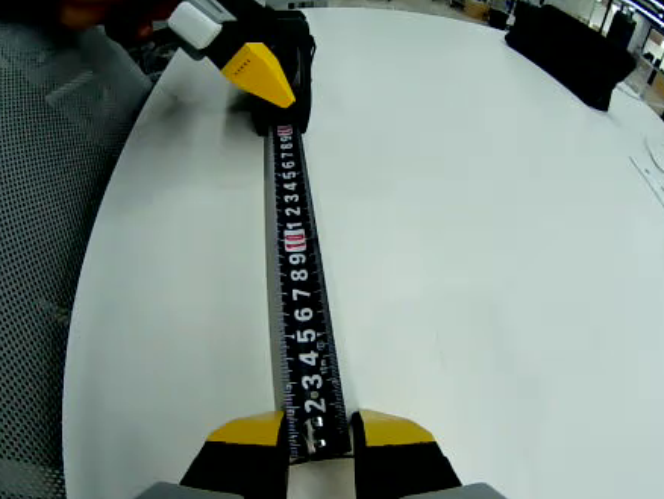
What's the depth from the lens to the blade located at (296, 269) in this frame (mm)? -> 149 millimeters
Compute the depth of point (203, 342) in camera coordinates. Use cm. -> 14.0 centimeters
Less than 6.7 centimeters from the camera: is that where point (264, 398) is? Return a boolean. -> false
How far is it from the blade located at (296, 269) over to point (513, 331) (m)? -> 0.120 meters
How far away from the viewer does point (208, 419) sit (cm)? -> 12.0 centimeters
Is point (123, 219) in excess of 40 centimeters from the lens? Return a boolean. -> false
